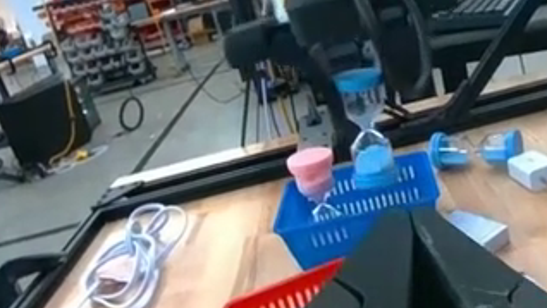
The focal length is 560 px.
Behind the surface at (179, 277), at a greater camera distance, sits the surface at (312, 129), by twenty-three centimetres.
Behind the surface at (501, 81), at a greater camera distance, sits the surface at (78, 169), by three hundred twenty-nine centimetres.
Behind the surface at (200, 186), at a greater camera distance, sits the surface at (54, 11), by four hundred seventeen centimetres.
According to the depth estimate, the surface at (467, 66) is one hundred centimetres from the camera.
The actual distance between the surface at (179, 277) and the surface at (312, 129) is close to thirty-two centimetres.
